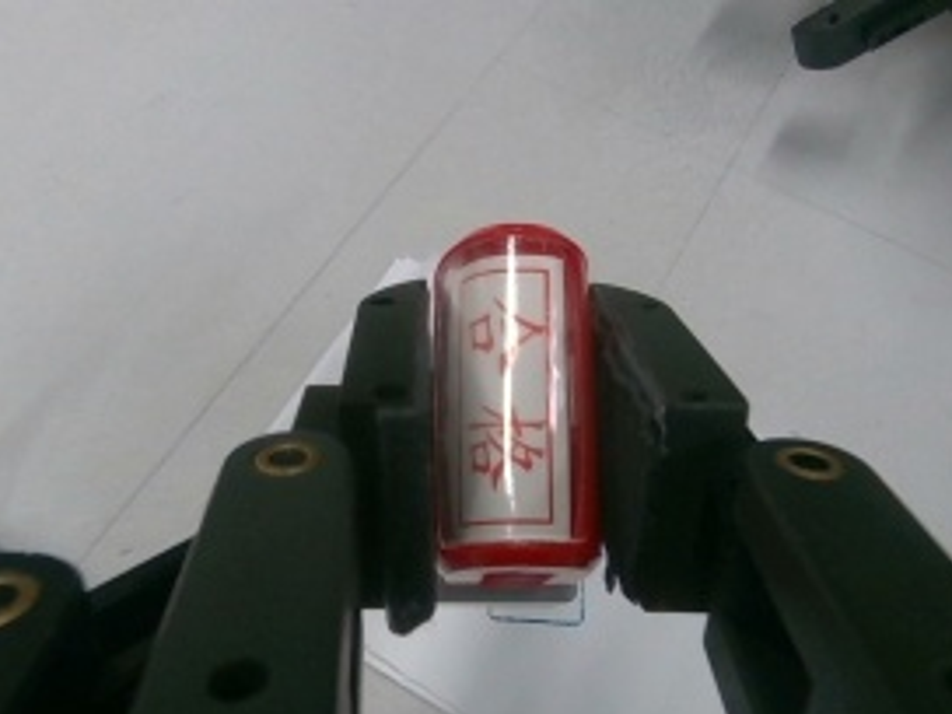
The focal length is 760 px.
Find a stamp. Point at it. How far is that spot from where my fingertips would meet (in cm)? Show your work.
Where the fingertips would meet: at (488, 387), depth ~ 10.8 cm
Stamp: at (516, 404), depth ~ 10.1 cm
Ahead = object depth - fingertip depth = 10.1 - 10.8 = -0.7 cm
Right of the fingertips ~ 0.3 cm
Down from the fingertips ~ 0.2 cm
Straight-line distance = sqrt(ahead**2 + right**2 + down**2) = sqrt((-0.7)**2 + 0.3**2 + 0.2**2) = 0.8 cm
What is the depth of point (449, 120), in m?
0.26
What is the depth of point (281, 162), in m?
0.25
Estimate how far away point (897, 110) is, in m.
0.28
